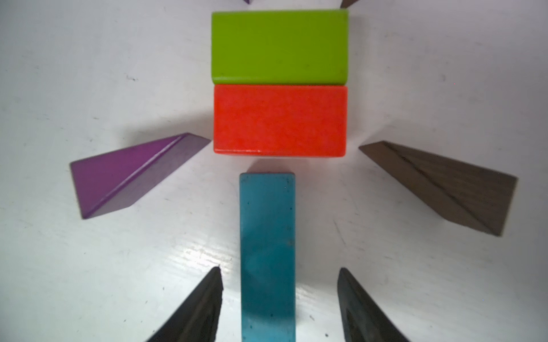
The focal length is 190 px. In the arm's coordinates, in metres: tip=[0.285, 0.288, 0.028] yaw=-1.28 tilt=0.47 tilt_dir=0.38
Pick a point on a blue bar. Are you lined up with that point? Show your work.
Blue bar: pixel (267, 237)
Spot straight below the gripper: (276, 271)
Offset right in the image ≈ -0.005 m
Offset up in the image ≈ 0.016 m
Image right, in the arm's axes = (cos(yaw), sin(yaw)) = (cos(-1.28), sin(-1.28)) = (0.287, -0.958)
Image up, in the arm's axes = (-sin(yaw), cos(yaw)) = (0.958, 0.287)
Move = offset right · image right + offset up · image up = -0.005 · (0.287, -0.958) + 0.016 · (0.958, 0.287) = (0.014, 0.009) m
Target = tip + move = (0.285, 0.288) + (0.014, 0.009) = (0.299, 0.297) m
Distance to move = √(0.014² + 0.009²) = 0.017 m
Lined up (within 0.02 m)? 0.017 < 0.02, so yes
